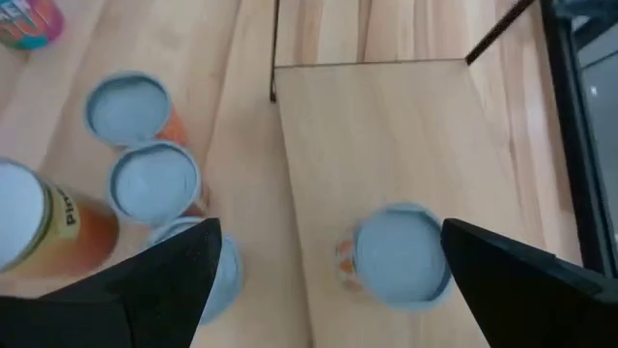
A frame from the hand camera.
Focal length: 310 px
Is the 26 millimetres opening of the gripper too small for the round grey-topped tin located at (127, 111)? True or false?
true
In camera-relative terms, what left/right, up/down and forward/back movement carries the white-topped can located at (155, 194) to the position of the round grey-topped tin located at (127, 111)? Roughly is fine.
30 millimetres to the left / 65 millimetres up / 16 millimetres forward
